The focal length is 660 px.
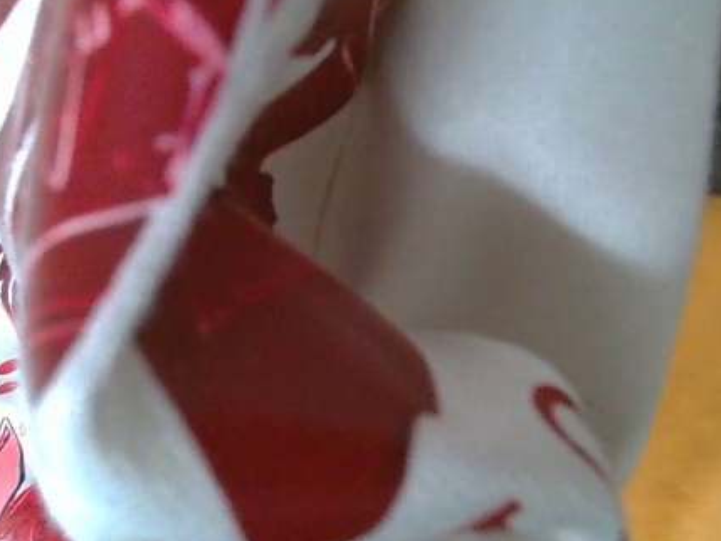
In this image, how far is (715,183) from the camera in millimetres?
321

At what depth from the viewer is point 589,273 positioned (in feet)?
0.27

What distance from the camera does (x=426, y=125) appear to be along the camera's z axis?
0.08 m

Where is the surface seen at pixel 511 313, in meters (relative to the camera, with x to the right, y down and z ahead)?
(0.019, 0.005, 0.083)

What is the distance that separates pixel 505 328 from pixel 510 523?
0.03 m

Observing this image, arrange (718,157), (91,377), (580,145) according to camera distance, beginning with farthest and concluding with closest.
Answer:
(718,157)
(580,145)
(91,377)

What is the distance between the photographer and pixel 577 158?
0.08 metres

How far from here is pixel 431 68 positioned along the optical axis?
0.08 meters

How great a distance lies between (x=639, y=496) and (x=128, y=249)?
19.1cm

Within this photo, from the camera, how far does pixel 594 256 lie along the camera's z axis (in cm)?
8.2

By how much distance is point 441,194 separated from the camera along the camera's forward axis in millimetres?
84

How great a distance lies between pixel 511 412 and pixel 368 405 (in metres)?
0.01

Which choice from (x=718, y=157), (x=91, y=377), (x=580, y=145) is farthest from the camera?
(x=718, y=157)

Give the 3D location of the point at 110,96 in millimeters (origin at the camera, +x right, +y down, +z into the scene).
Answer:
(-21, -14, 53)

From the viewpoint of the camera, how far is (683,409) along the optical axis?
20.0 cm

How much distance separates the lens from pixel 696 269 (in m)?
0.20

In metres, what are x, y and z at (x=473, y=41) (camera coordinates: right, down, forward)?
(0.014, -0.028, 0.083)

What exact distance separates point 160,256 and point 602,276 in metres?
0.05

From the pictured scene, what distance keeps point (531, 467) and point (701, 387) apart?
6.54 inches

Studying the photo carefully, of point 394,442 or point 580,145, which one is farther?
point 580,145

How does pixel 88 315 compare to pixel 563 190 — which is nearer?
pixel 88 315
